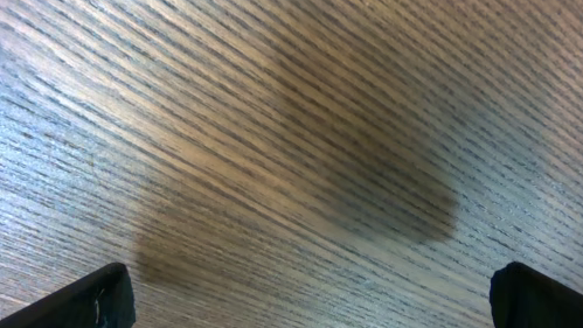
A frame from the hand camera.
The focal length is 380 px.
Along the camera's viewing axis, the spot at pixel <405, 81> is 3.5 inches out.
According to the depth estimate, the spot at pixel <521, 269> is 3.3 inches from the camera.
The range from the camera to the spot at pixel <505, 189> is 4.0 inches.
